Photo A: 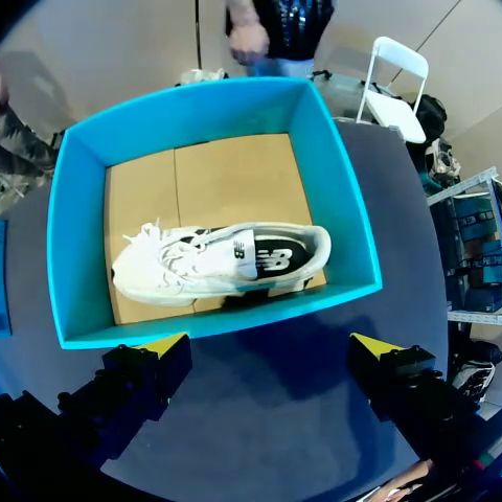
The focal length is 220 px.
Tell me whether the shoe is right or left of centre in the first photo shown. left
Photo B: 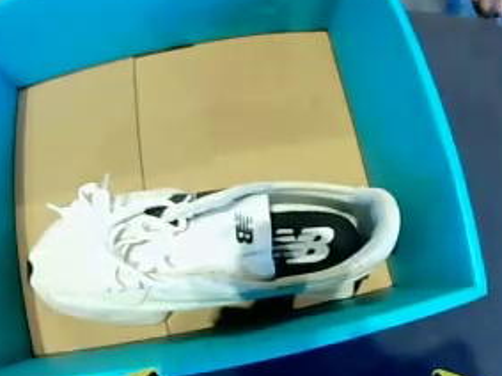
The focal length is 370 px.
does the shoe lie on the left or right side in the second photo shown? left
